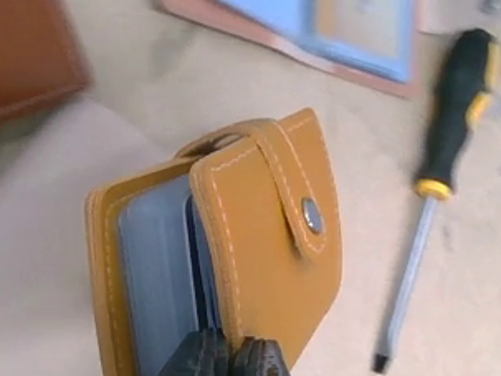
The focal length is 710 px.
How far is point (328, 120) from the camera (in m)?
0.35
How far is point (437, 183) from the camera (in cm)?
37.5
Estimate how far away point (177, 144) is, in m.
0.30
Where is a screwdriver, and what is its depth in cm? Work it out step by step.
Position in the image: (470, 70)
Edge pixels: (372, 365), (483, 30)
Size in pixels = √((483 - 372)² + (365 - 30)²) = 353 px
True size ≈ 19.3 cm
Depth = focal length × true size / size in pixels = 710 × 19.3 / 353 = 38.8 cm
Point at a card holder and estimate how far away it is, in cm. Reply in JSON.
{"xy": [255, 166], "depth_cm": 15.4}
